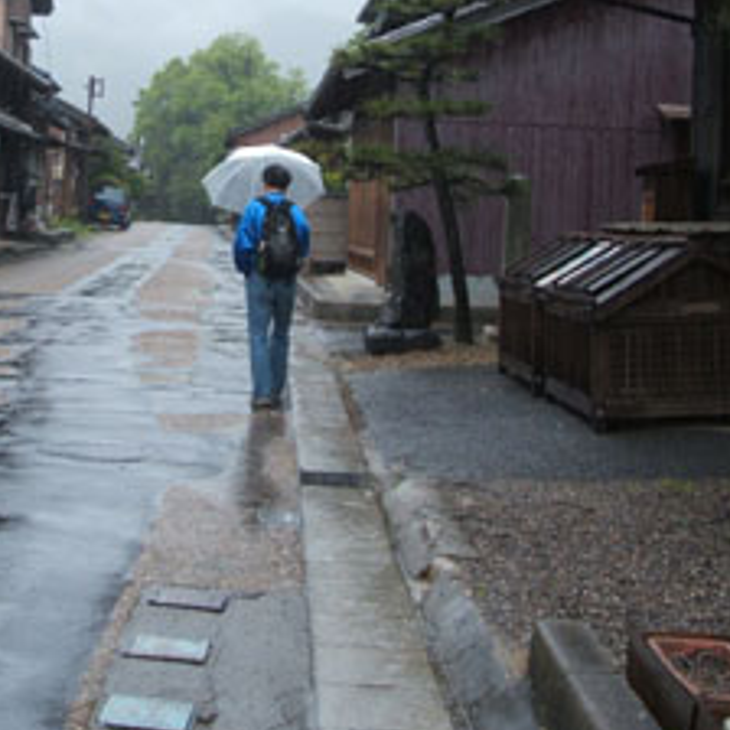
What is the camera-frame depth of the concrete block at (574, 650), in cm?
364.8
